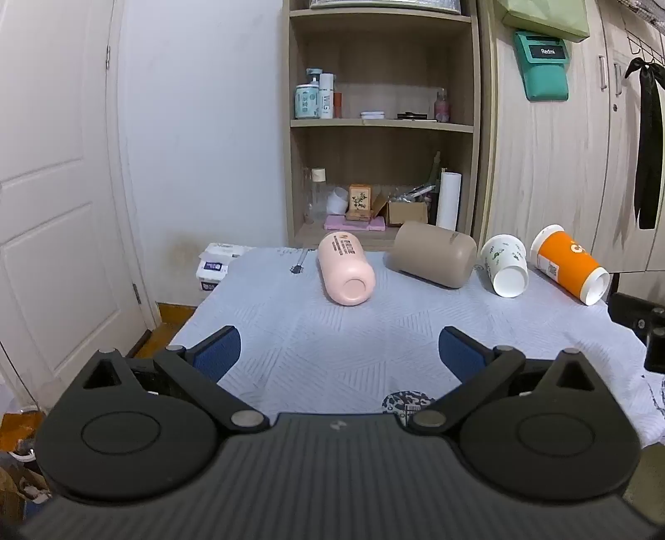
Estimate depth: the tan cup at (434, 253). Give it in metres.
0.393 m
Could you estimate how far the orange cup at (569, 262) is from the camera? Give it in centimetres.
37.1 cm
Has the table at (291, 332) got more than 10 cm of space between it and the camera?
yes
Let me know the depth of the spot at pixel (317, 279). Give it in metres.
0.431 m
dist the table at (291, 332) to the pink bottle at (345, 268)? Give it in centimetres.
9.5 cm
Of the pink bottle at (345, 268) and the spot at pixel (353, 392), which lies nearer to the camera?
the spot at pixel (353, 392)
